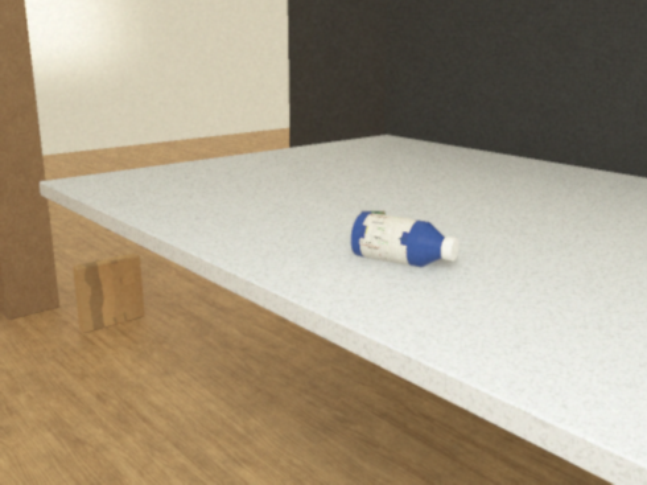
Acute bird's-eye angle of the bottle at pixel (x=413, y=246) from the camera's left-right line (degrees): 31
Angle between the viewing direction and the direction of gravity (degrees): 73
